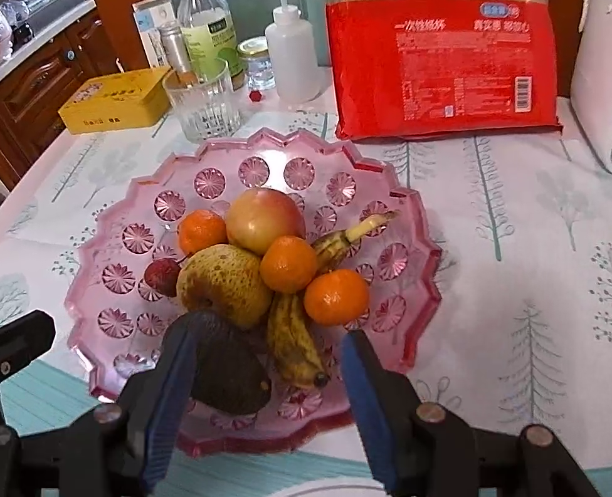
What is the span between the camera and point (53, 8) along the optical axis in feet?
3.562

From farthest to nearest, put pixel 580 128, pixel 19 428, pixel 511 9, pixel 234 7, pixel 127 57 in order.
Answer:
pixel 127 57 → pixel 234 7 → pixel 580 128 → pixel 511 9 → pixel 19 428

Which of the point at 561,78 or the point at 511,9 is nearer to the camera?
the point at 511,9

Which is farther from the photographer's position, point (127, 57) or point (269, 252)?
point (127, 57)

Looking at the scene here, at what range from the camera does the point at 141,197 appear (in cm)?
32.5

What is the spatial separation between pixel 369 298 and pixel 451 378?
92 millimetres

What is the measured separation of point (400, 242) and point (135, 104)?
41.5 cm

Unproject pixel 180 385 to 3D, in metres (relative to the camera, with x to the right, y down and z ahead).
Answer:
(-0.033, 0.037, 0.093)

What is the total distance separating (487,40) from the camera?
33.3cm

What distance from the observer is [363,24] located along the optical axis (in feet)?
1.086

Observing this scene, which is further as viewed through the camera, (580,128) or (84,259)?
(580,128)

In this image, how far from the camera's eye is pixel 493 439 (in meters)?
0.074

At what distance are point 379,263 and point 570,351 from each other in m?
0.186

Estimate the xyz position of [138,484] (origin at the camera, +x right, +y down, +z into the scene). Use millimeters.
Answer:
(-31, 47, 60)

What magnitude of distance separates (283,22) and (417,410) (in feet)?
1.505

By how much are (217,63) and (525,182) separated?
1.382 feet

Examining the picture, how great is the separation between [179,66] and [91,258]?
1.204 feet

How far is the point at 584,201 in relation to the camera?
1.129ft

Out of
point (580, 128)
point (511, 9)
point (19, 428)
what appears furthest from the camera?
point (580, 128)

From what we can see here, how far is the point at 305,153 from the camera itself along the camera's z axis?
0.341 m

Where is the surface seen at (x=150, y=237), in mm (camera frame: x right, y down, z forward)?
(-138, -9, 323)

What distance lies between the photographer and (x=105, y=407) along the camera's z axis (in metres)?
0.073

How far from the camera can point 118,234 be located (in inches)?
12.06
